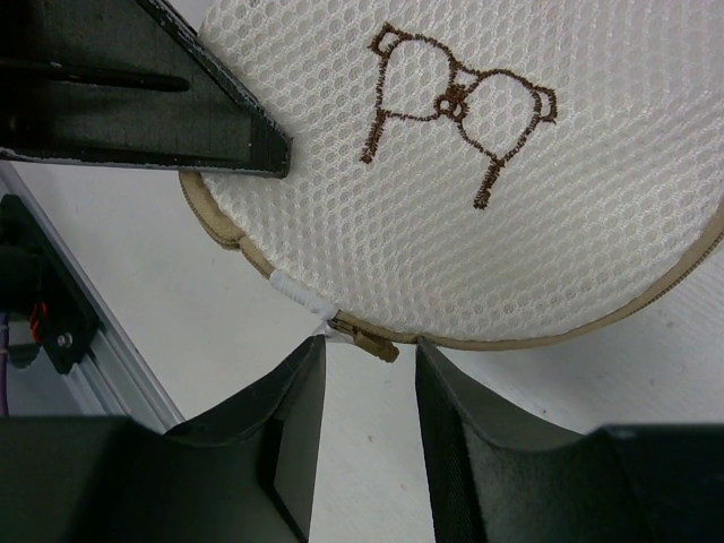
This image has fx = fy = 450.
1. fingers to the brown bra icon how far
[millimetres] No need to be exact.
81 mm
